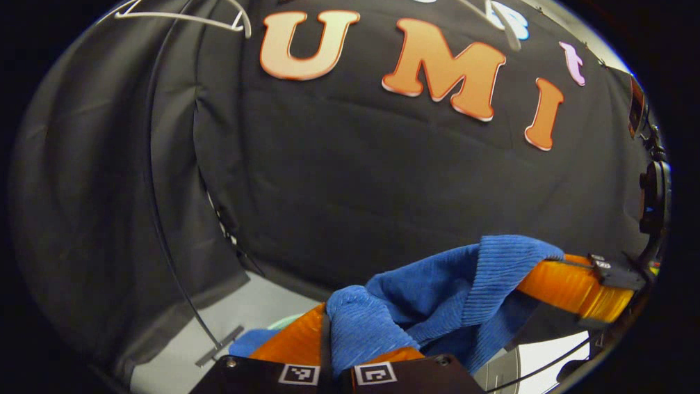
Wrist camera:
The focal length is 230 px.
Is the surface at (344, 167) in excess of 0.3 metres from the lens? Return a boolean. true
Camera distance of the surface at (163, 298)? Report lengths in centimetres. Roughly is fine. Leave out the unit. 53
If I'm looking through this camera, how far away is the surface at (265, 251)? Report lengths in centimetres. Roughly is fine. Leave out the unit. 85
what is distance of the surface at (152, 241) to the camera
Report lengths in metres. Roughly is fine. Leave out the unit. 0.53
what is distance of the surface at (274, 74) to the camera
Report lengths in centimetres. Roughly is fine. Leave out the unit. 61
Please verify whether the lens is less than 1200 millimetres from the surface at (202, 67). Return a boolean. true
